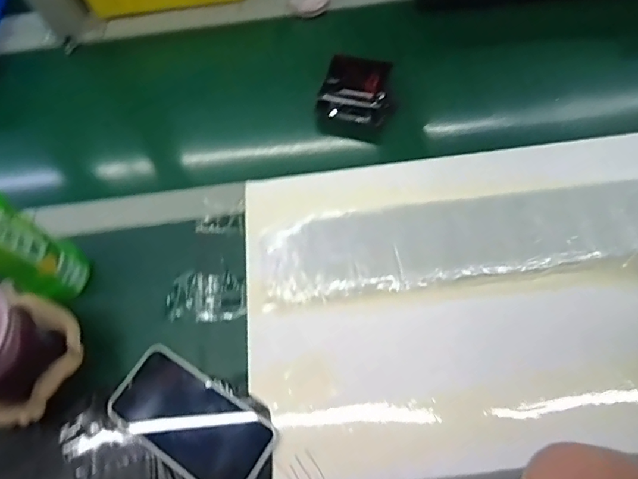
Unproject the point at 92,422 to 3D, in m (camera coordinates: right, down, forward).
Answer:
(-0.216, 0.175, 0.463)

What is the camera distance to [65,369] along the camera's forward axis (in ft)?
1.503

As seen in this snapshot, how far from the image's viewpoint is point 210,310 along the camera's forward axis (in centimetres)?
51.2

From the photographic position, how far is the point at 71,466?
0.444 metres

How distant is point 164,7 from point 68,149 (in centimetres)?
34.8

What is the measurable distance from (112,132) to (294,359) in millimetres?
614

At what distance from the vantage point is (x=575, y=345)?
1.609 ft

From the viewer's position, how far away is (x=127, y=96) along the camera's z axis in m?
0.811

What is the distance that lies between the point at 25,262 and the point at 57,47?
1.371ft

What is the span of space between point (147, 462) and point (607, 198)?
0.531 meters

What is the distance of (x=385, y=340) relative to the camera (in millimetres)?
489

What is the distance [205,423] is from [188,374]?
5.3cm

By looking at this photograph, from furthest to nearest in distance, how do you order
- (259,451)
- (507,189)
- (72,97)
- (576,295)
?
(72,97) > (507,189) > (576,295) > (259,451)

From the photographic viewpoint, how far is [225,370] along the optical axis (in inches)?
18.79

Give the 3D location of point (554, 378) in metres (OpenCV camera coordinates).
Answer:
(0.250, 0.147, 0.489)

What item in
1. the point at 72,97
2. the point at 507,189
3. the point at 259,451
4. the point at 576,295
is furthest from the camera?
the point at 72,97

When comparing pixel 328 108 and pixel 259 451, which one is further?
pixel 328 108

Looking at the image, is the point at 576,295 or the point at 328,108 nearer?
the point at 576,295

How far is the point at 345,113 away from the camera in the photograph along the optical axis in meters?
0.596

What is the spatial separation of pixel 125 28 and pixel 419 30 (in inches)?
20.41

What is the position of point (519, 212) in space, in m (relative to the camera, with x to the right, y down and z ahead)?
(0.213, -0.029, 0.486)

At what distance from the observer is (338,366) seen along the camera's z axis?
1.580ft
